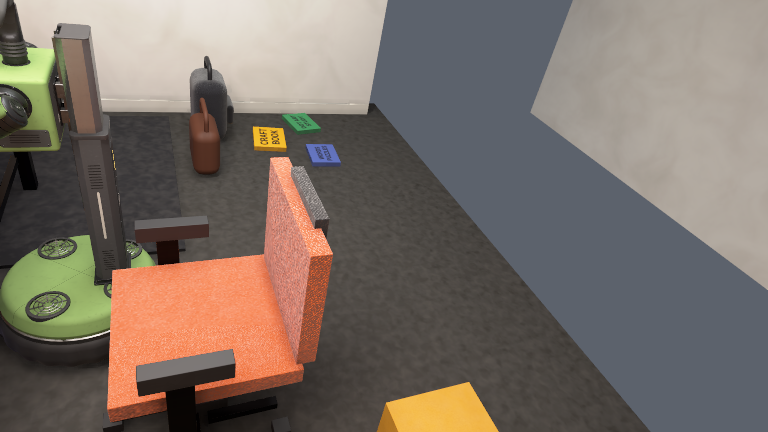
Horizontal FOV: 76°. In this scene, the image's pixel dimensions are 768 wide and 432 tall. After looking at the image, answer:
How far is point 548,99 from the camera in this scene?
4.872 metres

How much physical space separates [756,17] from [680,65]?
54.1cm

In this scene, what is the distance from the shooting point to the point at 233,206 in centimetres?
287.2

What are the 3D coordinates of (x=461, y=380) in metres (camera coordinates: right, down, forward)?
(0.338, 0.718, 2.162)

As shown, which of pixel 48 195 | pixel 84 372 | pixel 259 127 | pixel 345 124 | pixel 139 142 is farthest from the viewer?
pixel 345 124

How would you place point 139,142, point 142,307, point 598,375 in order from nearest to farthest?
point 142,307
point 598,375
point 139,142

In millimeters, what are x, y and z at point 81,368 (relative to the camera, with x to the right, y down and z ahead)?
(-1145, 577, 1873)

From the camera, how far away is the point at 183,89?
3.616m

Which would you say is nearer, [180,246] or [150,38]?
[180,246]

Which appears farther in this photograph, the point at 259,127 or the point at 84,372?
the point at 259,127

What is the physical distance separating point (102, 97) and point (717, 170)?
431.2cm

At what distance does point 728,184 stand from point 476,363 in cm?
241.4

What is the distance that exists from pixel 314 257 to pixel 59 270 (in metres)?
1.284

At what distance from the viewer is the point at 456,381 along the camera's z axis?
2152mm

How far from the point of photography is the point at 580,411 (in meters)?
2.146

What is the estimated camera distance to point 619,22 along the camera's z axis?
4.076 m

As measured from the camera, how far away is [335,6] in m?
3.672

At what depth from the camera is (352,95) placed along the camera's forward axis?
4161mm

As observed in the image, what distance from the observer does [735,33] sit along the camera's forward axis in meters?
3.278

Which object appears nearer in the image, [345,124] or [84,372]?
[84,372]

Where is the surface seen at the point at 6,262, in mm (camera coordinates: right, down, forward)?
(-1672, 206, 2193)

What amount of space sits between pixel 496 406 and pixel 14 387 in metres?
1.830

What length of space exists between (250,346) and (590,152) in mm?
3829
